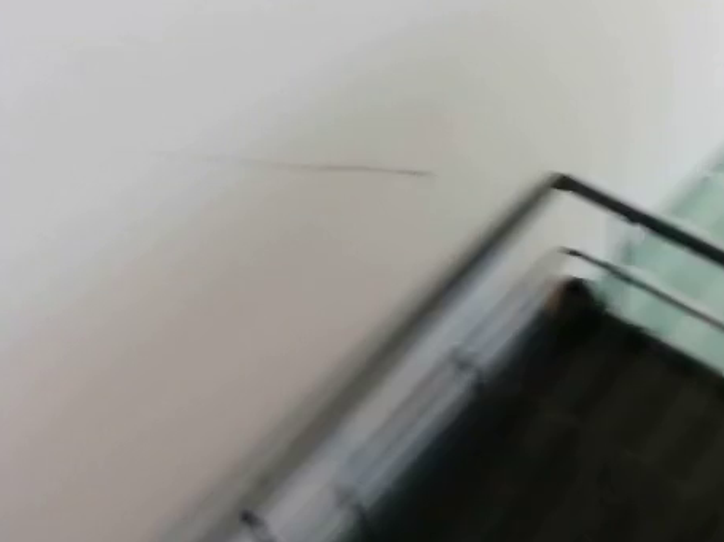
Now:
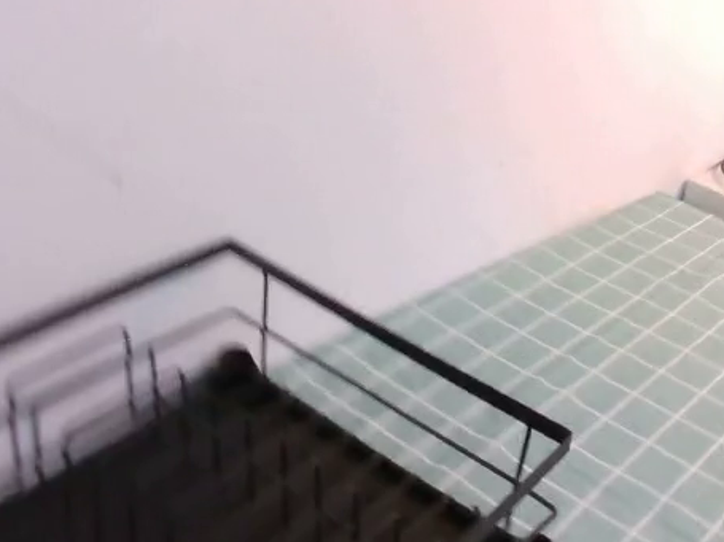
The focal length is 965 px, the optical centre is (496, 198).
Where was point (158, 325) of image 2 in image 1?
[488, 301]
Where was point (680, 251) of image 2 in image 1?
out of view
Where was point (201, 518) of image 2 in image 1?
out of view
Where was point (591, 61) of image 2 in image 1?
out of view
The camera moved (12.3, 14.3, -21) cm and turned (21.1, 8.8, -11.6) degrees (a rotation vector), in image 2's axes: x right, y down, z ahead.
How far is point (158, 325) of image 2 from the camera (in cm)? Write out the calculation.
Match in image 1: (488, 301)
Lens distortion: small
With the camera's turn undone = (488, 301) rotated by (-21.1, -8.8, 11.6) degrees = (265, 676)
Parallax in y = 676 - 325 = 351 px
Pixels from centre = 676 - 198 = 478 px
Depth = (focal length · move down - pixels from centre · move ahead) / parallax = (965 · 14.3 - 478 · (-21)) / 351 = (13799.5 - (-10038)) / 351 = 23837.5 / 351 = 67.9 cm
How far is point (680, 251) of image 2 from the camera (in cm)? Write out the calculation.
Match in image 1: out of view, so can't triangulate
Depth ≈ 107.7 cm
